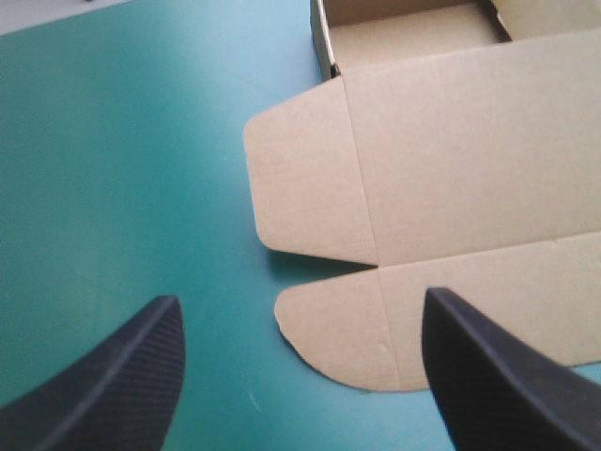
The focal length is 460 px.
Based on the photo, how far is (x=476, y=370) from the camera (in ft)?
0.287

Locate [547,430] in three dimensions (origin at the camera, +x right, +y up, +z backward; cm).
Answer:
(3.4, -3.1, -6.3)

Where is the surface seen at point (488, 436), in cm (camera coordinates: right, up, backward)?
(3.4, -4.1, -8.3)

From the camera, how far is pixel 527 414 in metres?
0.069

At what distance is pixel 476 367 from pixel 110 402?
0.065 meters

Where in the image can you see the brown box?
(451, 170)

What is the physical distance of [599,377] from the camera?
0.291m

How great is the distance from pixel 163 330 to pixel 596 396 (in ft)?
0.268

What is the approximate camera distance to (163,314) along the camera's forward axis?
105 millimetres

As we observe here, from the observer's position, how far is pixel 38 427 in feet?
0.216

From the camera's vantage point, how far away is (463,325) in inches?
3.69

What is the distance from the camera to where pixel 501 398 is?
77 mm

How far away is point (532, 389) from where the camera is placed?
72mm
